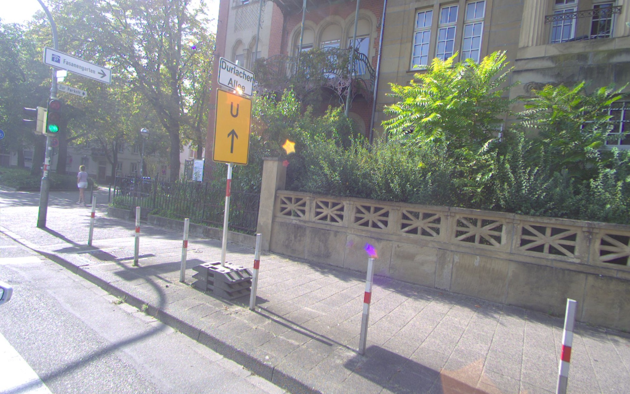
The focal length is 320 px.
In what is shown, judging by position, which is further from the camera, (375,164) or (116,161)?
(116,161)

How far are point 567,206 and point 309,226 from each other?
4.43m

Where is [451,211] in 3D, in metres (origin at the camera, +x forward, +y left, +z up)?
(5.42, -2.26, -0.10)

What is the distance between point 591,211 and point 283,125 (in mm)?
6504

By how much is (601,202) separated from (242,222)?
23.0ft

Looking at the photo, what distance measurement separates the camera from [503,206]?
5246 mm

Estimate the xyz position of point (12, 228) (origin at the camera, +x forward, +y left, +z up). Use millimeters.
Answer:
(7756, 7282, -511)

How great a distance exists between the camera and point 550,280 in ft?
15.5

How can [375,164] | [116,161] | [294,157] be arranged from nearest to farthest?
1. [375,164]
2. [294,157]
3. [116,161]

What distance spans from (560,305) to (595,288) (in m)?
0.48

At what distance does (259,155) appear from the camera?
758 centimetres

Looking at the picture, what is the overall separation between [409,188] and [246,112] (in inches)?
123

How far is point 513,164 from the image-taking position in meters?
5.47

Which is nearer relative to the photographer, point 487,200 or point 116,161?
point 487,200

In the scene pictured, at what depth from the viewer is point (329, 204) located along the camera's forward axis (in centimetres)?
670

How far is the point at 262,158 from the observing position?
25.3 ft

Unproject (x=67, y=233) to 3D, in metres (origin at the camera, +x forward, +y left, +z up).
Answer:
(7.76, 5.98, -0.63)

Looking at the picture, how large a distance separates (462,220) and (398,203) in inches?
43.4

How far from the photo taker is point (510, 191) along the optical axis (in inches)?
197

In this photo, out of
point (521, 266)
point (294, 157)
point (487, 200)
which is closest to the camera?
point (521, 266)

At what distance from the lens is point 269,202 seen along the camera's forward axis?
24.1 ft

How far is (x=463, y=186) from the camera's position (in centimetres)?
564

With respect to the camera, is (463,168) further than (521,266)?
Yes
